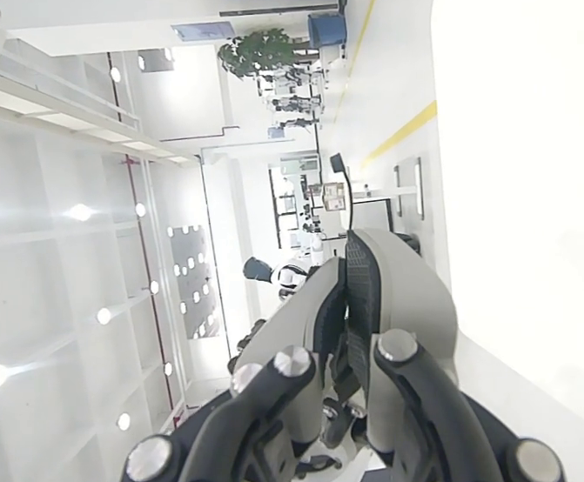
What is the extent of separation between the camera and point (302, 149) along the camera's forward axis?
24.623ft

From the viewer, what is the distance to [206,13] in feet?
15.826

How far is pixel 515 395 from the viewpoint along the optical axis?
5.876 feet

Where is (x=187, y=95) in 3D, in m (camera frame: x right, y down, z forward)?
(-1.888, -2.743, 7.778)

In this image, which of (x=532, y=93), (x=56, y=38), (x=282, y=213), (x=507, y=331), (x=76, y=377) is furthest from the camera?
(x=282, y=213)

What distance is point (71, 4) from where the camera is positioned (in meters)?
4.831

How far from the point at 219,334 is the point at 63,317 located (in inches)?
109.73

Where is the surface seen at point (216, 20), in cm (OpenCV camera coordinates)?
(-85.0, -263.2, 489.3)

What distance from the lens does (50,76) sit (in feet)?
19.282

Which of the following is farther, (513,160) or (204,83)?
(204,83)

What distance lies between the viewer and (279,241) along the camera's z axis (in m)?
7.609

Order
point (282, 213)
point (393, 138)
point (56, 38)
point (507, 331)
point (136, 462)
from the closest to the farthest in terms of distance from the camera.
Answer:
point (136, 462), point (507, 331), point (393, 138), point (56, 38), point (282, 213)

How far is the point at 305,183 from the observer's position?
23.746 ft

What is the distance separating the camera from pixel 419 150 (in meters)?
2.798

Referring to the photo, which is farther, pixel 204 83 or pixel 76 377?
pixel 204 83

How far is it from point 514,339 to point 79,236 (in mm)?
6947

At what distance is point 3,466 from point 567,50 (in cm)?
619.5

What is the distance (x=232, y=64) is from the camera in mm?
5748

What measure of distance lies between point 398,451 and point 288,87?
711.6 cm

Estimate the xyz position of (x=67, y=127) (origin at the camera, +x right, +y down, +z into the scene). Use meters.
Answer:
(-3.294, -1.692, 6.454)

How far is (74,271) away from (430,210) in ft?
17.929

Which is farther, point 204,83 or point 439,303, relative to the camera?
point 204,83

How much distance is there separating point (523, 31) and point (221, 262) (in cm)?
770.4
